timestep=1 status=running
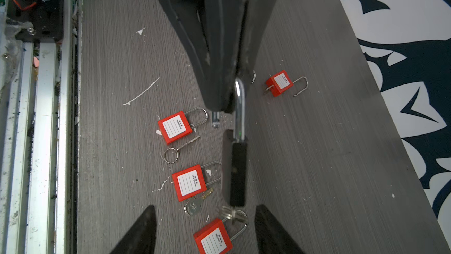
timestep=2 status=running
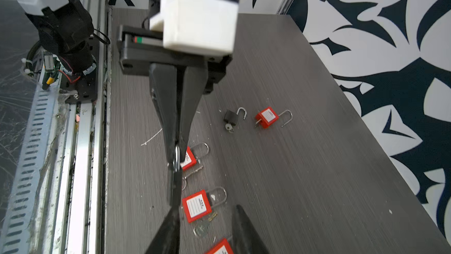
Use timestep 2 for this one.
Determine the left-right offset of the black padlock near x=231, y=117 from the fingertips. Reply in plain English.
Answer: The side-to-side move that centers the gripper on the black padlock near x=231, y=117 is 62 mm right.
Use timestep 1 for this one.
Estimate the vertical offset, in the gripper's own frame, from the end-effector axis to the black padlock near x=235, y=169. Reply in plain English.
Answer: Measured in the wrist cam image, the black padlock near x=235, y=169's vertical distance from the end effector's aim line is 31 mm up.
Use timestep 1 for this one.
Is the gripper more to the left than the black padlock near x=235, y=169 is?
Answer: Yes.
